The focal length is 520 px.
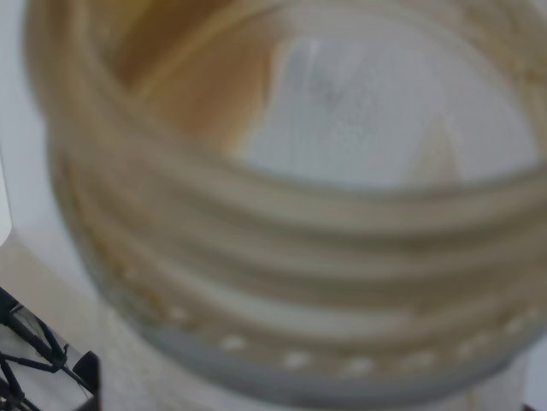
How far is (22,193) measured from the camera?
15.24 inches

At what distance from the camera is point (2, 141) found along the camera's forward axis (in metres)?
0.317

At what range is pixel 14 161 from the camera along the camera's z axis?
346 millimetres

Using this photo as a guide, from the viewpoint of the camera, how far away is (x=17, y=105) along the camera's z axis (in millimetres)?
304

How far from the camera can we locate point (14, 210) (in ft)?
1.294

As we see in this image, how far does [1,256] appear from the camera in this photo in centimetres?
43.0

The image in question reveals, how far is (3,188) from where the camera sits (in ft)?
1.164
